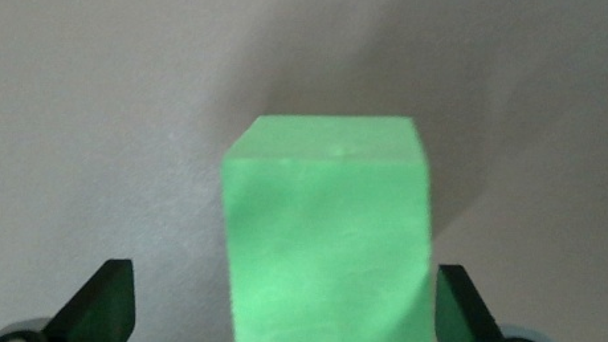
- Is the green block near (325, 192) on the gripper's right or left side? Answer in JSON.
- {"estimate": "right"}
